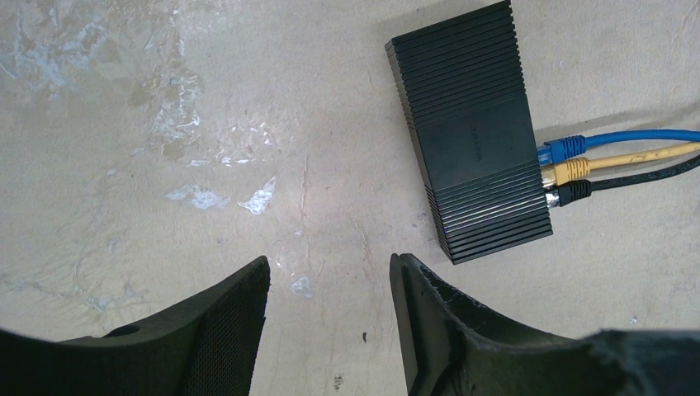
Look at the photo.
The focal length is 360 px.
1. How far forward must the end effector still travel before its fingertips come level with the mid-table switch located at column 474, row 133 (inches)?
approx. 3.3 in
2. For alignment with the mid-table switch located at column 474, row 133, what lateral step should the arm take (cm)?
right by 7.6 cm
